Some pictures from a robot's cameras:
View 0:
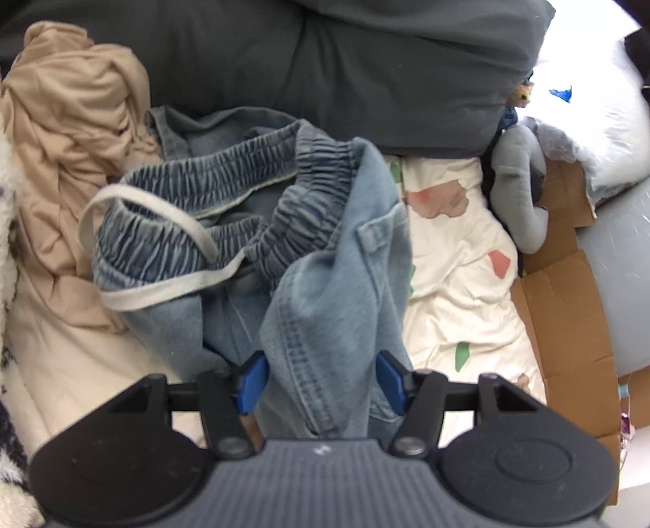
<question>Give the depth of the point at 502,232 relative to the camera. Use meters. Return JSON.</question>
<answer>{"answer_m": 0.511}</answer>
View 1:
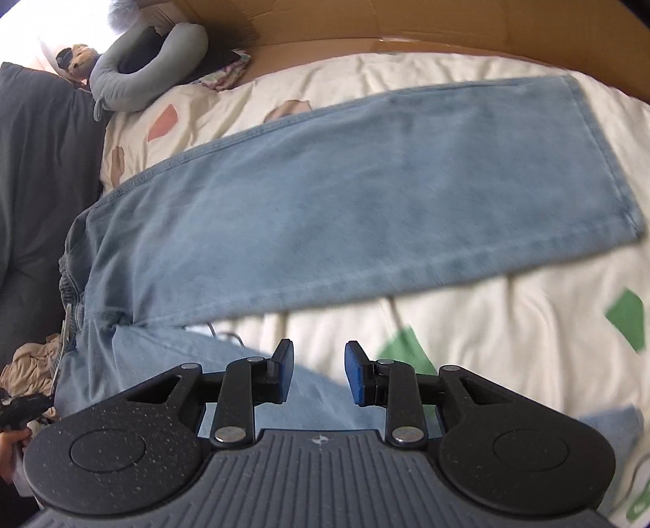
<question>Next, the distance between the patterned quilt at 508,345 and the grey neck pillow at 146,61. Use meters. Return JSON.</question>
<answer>{"answer_m": 0.756}</answer>
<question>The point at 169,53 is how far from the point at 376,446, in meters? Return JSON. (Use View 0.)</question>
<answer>{"answer_m": 0.338}</answer>
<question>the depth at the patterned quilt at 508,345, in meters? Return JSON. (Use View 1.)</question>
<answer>{"answer_m": 0.199}</answer>
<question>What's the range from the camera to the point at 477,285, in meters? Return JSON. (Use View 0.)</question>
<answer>{"answer_m": 0.475}</answer>
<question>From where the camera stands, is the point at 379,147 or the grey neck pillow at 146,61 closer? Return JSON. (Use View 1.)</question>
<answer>{"answer": "point at 379,147"}</answer>
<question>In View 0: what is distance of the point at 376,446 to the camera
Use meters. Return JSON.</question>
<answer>{"answer_m": 0.060}</answer>
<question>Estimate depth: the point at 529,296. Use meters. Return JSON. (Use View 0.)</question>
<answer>{"answer_m": 0.681}</answer>
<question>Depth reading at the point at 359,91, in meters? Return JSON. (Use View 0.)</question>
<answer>{"answer_m": 0.326}</answer>
